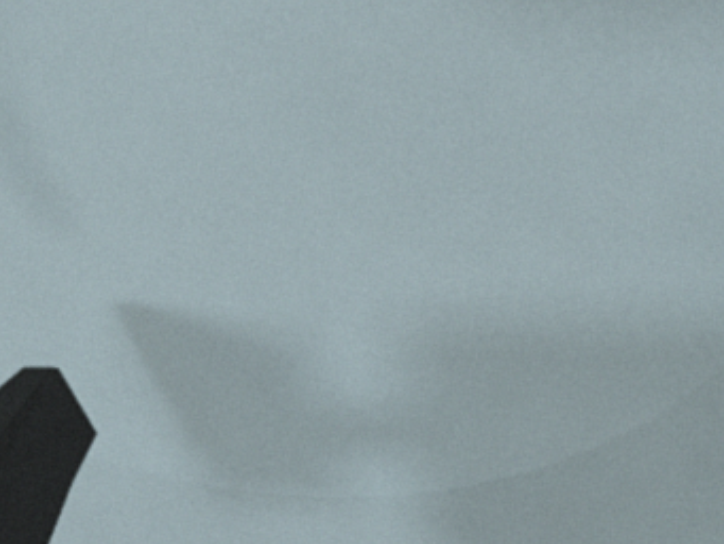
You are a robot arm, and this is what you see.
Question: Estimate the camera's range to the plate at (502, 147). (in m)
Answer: 0.082

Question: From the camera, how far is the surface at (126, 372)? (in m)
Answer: 0.120

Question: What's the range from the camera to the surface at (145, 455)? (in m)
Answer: 0.134

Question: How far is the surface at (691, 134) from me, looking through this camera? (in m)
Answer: 0.077

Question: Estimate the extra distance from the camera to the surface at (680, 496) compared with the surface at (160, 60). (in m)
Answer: 0.030

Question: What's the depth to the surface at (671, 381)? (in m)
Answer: 0.103

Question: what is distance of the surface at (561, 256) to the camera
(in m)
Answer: 0.091

